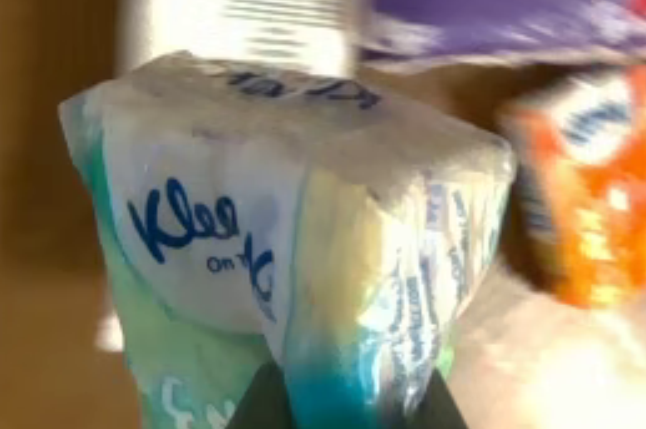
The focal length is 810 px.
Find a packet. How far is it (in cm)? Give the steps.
Location: (609, 225)
Endpoints: (573, 79), (626, 295)
Span in pixels = sqrt((626 - 573)^2 + (295 - 79)^2) = 222 px
Actual span: about 7.8 cm
Distance = focal length * actual span / span in pixels = 810 * 7.8 / 222 = 28.5 cm
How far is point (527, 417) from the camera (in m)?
0.297
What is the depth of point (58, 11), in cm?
23.5
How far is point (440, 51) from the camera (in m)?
0.224
